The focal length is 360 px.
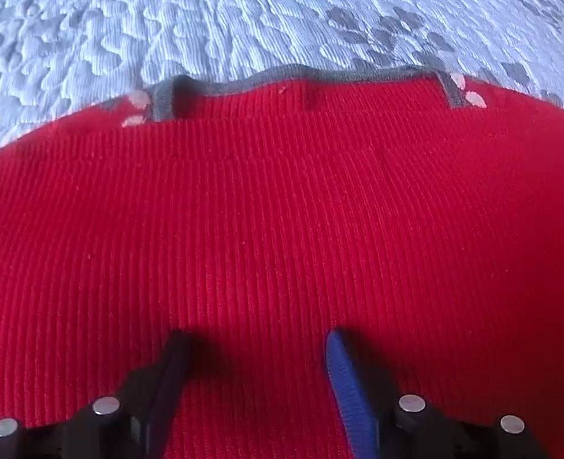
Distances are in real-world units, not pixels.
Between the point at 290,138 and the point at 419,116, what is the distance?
7.0cm

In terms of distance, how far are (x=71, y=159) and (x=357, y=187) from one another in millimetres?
125

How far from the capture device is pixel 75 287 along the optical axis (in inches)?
4.26

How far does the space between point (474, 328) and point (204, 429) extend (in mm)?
105

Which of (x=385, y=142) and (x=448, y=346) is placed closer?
(x=448, y=346)

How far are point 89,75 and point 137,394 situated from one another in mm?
176

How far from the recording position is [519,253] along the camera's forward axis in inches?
5.25

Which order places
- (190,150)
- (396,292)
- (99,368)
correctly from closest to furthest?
1. (99,368)
2. (396,292)
3. (190,150)

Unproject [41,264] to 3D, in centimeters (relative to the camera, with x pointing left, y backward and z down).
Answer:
(8.9, -10.9, 1.2)

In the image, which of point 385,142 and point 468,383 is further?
point 385,142

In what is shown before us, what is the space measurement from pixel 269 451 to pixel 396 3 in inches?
11.39

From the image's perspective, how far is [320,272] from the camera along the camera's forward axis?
0.12 meters

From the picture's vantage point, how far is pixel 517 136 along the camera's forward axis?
165 mm

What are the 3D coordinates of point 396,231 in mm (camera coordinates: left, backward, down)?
(-44, -133, 0)

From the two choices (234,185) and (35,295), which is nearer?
(35,295)

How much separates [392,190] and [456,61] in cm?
13.7

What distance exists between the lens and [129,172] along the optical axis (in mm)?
138

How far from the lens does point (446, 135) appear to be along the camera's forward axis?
16.1cm

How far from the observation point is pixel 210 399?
0.10 metres

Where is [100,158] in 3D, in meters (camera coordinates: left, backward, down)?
(0.079, -0.138, -0.032)

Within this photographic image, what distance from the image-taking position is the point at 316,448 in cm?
10.0

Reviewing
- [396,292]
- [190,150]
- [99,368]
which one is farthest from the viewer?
[190,150]

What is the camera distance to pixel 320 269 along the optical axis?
12.5 cm
